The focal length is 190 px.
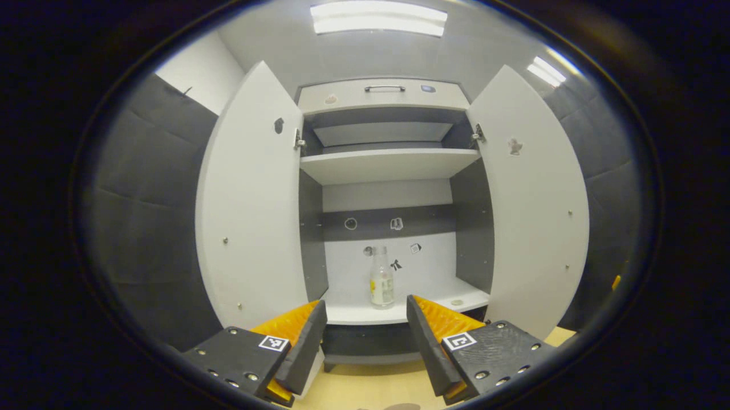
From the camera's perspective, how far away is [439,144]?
2.282ft

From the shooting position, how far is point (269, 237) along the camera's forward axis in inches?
10.76

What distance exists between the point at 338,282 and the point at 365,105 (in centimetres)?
71.1

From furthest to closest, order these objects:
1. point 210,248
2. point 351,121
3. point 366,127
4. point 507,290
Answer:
point 366,127 > point 351,121 > point 507,290 > point 210,248

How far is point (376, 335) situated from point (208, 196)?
2.329 ft

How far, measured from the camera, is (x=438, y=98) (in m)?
0.436

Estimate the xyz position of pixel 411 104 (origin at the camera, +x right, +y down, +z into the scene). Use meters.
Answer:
(0.138, -0.342, 0.437)

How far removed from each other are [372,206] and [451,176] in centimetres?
34.9

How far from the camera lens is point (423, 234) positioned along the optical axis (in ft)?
2.199

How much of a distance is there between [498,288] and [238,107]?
675mm

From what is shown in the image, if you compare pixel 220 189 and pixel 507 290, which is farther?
pixel 507 290

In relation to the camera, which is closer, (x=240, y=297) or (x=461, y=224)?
(x=240, y=297)

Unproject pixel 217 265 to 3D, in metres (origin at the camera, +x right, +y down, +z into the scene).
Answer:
(-0.162, 0.072, 0.144)

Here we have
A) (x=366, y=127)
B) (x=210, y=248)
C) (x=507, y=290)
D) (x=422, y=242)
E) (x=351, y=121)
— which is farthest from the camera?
(x=422, y=242)

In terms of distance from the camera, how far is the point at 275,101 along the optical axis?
27.8 centimetres

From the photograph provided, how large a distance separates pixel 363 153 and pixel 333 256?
45.3cm

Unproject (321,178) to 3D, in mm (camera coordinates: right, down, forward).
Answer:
(-149, -119, 621)

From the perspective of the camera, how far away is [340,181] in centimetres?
67.6

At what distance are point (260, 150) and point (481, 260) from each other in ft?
2.100

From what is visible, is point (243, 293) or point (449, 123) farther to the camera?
point (449, 123)

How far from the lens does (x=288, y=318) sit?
10.7 cm

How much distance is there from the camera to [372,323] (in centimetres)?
37.2

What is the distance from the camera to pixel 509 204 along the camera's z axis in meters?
0.318
